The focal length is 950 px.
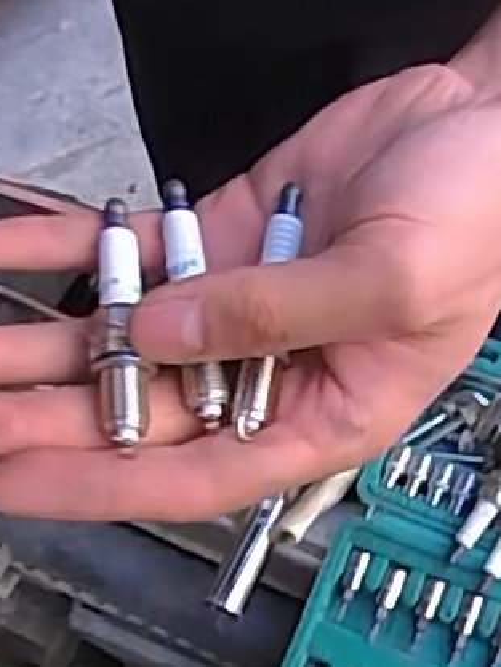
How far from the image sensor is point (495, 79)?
0.896 ft

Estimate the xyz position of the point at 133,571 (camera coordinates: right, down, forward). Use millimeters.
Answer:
(-65, 133, 533)

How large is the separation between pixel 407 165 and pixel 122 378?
0.087 metres

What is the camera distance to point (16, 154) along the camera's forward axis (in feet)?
7.166

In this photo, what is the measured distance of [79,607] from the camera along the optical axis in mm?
566

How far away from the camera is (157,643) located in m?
0.546

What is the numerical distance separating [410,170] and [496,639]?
304 mm

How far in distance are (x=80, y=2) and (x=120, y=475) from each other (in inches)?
90.05

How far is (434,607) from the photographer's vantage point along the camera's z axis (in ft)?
1.515

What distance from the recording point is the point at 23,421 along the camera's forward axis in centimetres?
23.1

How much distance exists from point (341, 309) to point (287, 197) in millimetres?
55

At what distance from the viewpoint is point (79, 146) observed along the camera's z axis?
2117 millimetres

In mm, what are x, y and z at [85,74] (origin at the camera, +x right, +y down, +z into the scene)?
(-346, -551, 2191)

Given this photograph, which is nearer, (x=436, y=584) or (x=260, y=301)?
(x=260, y=301)

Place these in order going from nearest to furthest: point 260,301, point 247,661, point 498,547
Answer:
point 260,301 < point 498,547 < point 247,661

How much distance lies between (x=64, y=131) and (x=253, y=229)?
1.951m

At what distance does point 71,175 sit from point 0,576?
1612 millimetres

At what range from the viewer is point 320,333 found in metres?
0.231

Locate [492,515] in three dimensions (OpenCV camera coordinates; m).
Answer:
(0.120, 0.091, 0.460)

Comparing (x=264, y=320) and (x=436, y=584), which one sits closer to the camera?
(x=264, y=320)

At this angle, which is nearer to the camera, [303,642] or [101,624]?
[303,642]

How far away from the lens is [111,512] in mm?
230

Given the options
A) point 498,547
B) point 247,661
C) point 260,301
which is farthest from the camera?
point 247,661
